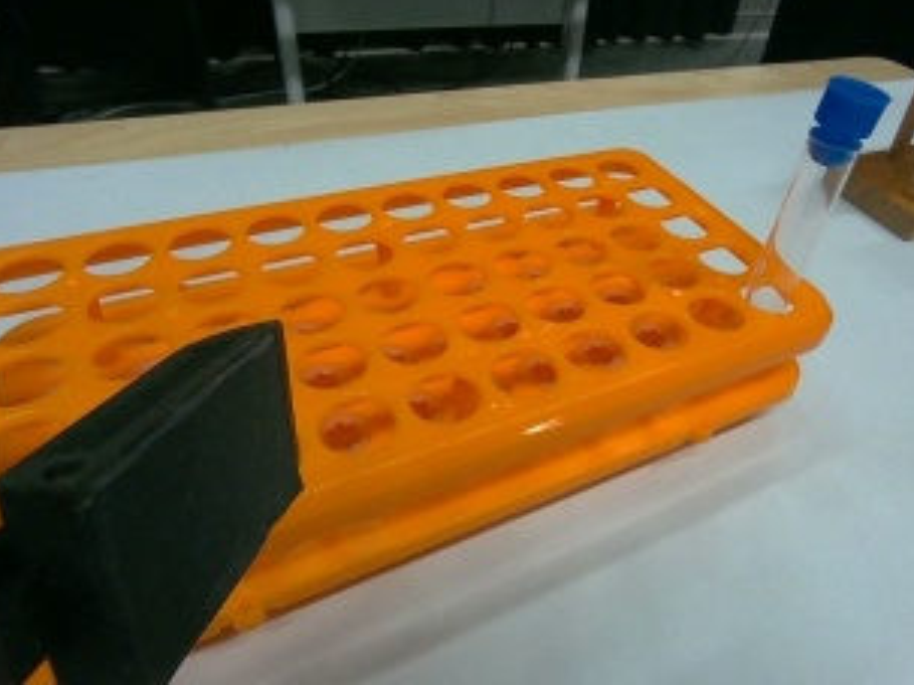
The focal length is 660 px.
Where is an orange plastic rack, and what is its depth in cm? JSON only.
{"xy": [526, 336], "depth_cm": 18.6}
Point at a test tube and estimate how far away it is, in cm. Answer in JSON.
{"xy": [852, 104], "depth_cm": 16.5}
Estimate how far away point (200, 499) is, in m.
0.067
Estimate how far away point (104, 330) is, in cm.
17.2
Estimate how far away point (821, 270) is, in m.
0.319
